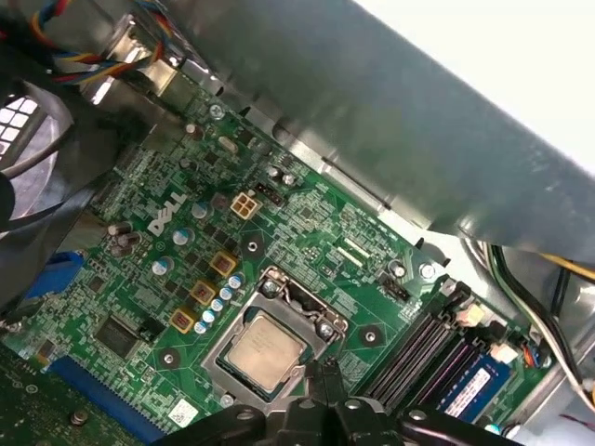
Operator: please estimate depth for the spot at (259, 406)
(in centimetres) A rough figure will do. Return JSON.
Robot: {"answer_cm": 19}
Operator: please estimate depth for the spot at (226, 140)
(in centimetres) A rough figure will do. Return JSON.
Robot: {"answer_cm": 18}
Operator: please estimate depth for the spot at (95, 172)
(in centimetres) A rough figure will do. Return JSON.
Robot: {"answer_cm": 13}
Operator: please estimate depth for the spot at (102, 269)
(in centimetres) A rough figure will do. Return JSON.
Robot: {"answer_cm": 19}
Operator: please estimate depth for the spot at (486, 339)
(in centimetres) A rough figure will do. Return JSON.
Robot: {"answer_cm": 17}
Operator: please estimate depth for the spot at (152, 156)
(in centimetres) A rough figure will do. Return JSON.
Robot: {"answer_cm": 19}
